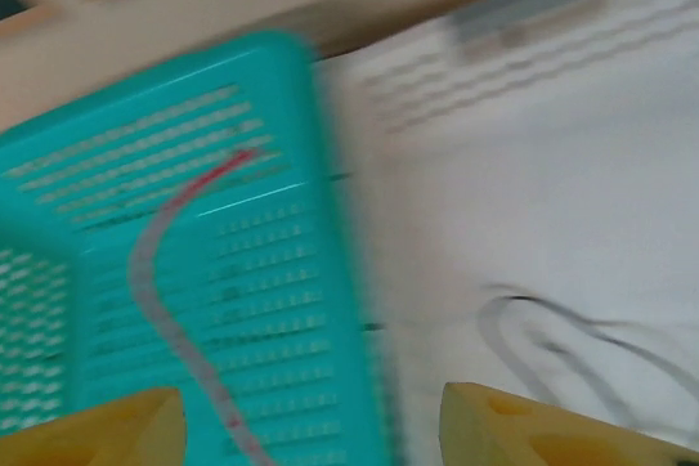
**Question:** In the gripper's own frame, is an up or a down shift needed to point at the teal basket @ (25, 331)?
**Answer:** Down.

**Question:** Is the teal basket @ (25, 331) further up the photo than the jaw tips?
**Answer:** Yes.

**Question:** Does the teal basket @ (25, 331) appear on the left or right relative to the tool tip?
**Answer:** Left.

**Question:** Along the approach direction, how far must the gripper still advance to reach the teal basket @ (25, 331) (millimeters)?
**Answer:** 194 mm.

